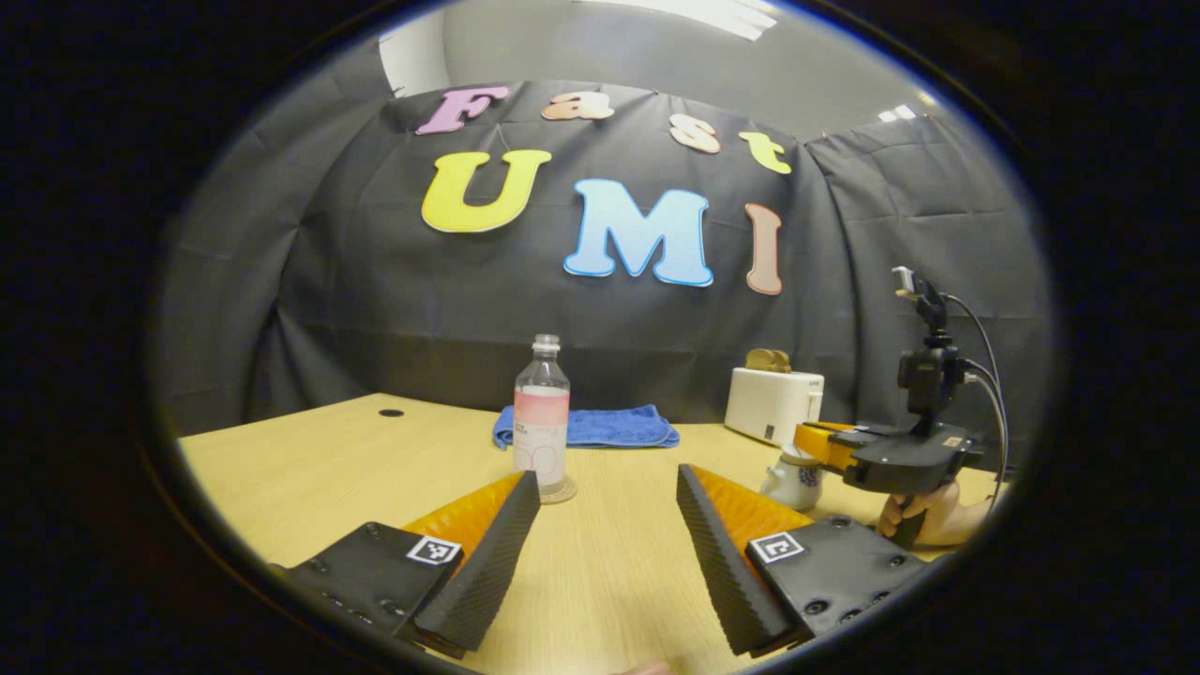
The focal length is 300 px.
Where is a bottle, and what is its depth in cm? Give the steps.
Position in the image: (541, 417)
Endpoints: (514, 412), (567, 415)
Size in the image = √((567 − 514)² + (415 − 412)²) = 53 px
Physical size ≈ 5.8 cm
Distance from the camera = focal length × physical size / size in the image = 300 × 5.8 / 53 = 32.8 cm
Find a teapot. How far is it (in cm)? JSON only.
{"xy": [789, 476], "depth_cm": 25.9}
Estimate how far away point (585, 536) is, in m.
0.232
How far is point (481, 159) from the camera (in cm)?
67.5
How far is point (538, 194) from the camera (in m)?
0.693
